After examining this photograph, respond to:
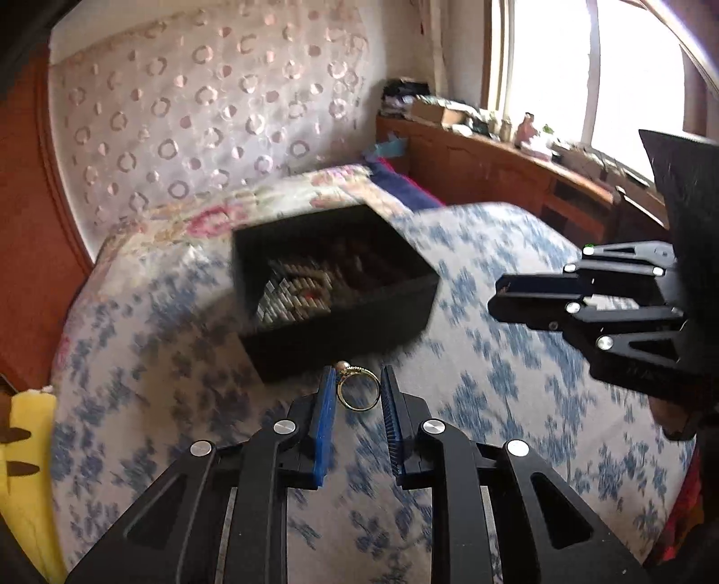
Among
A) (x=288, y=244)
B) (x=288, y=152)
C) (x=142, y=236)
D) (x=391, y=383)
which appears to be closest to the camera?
(x=391, y=383)

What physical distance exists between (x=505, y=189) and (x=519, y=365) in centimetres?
137.0

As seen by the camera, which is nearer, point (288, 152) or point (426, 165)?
point (426, 165)

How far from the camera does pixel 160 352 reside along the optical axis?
18.8 centimetres

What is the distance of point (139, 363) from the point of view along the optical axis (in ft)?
0.59

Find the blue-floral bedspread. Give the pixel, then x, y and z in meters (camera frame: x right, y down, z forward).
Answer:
(494, 395), at (0.094, 0.063, 0.169)

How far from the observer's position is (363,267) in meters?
0.23

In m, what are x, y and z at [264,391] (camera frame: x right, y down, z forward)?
(-0.063, 0.057, 0.172)

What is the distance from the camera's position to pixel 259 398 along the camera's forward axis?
0.17 metres

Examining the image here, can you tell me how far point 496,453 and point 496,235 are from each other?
12.73 inches

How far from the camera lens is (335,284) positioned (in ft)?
0.72

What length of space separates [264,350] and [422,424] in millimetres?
103

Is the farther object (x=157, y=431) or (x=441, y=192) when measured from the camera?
(x=441, y=192)

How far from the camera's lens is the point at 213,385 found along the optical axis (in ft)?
0.56

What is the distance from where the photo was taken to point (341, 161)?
1.99m

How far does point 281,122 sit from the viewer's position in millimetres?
1593

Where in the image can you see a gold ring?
(357,392)

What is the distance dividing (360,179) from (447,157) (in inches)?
25.76

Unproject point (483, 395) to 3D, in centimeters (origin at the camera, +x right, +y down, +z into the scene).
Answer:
(8.5, 6.2, 17.0)

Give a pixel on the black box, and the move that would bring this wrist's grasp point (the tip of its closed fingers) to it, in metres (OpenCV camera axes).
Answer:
(341,345), offset (-0.011, -0.010, 0.042)
